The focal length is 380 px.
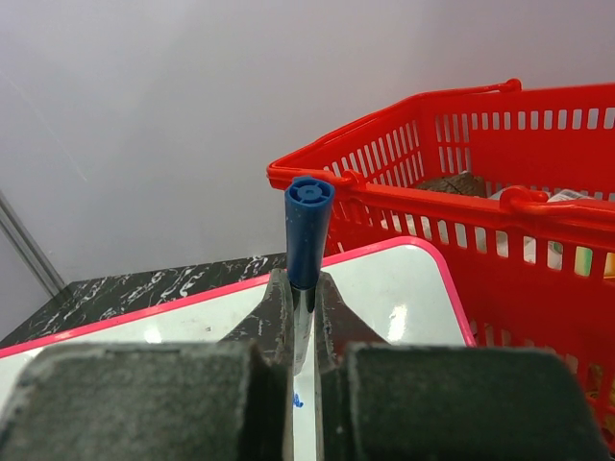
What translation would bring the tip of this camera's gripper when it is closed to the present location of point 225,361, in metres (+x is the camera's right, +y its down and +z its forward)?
(-0.007, -0.006, -0.109)

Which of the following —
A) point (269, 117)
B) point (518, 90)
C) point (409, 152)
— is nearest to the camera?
point (518, 90)

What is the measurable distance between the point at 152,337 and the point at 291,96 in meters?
0.47

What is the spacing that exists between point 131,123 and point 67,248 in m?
0.38

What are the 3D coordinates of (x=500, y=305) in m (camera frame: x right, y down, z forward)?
(0.148, 0.056, 0.293)

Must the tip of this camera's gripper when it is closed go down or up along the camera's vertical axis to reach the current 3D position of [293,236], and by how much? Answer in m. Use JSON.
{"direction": "up", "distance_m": 0.019}

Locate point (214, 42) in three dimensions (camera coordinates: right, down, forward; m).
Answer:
(-0.151, -0.301, 0.585)

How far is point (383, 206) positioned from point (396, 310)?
108 millimetres

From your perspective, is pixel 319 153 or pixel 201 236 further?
pixel 201 236

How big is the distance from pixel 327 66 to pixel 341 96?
0.05m

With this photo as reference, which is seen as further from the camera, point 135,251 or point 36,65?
point 135,251

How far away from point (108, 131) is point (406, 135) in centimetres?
53.6

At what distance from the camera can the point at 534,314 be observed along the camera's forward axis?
273 mm

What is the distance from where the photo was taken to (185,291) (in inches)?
28.57

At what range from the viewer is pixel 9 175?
2.540ft

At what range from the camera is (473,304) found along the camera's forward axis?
31.6 centimetres

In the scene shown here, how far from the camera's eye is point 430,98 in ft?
1.85

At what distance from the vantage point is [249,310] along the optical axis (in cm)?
24.8

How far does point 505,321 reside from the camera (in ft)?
0.98

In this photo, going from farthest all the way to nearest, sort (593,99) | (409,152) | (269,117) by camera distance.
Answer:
1. (269,117)
2. (409,152)
3. (593,99)

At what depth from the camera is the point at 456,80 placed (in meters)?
0.56

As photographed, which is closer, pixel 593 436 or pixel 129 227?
pixel 593 436

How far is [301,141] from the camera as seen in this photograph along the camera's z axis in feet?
2.11

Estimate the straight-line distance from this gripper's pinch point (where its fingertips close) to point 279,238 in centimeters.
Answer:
60.4

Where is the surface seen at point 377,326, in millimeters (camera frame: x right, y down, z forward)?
(42, 58, 238)

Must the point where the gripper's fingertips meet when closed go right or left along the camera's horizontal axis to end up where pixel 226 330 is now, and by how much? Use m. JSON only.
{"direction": "left", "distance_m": 0.054}

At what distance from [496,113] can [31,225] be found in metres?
0.95
